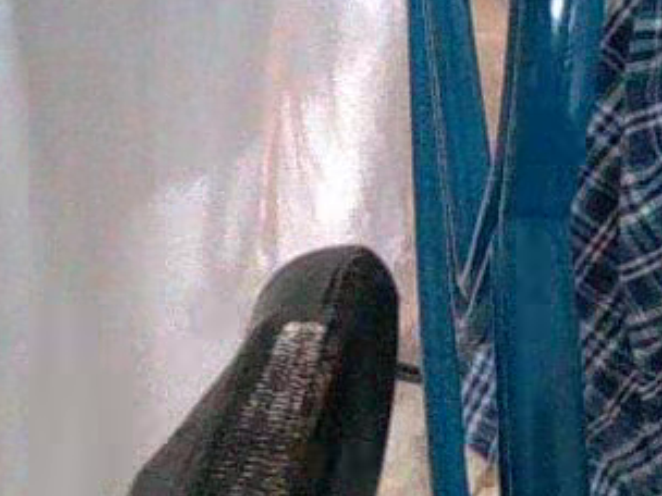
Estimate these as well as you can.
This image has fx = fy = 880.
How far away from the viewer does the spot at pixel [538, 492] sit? about 8.9 centimeters
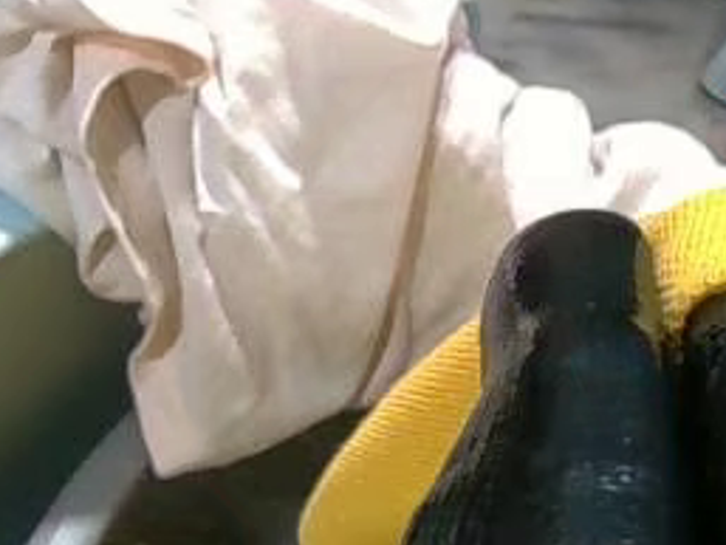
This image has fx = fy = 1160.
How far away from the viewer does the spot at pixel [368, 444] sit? about 11.7 centimeters
